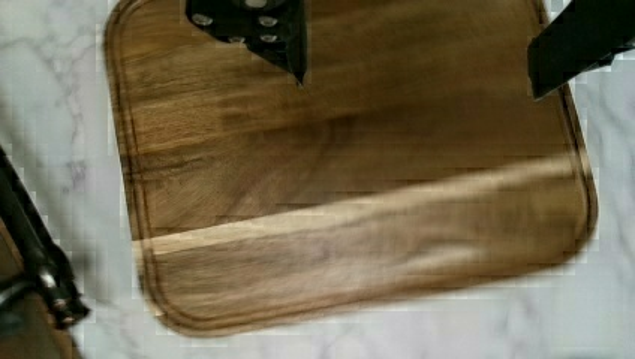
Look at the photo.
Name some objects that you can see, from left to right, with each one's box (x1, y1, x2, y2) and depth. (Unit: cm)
black metal handle: [0, 148, 88, 329], 31.5 cm
wooden cutting board: [106, 0, 596, 335], 40.1 cm

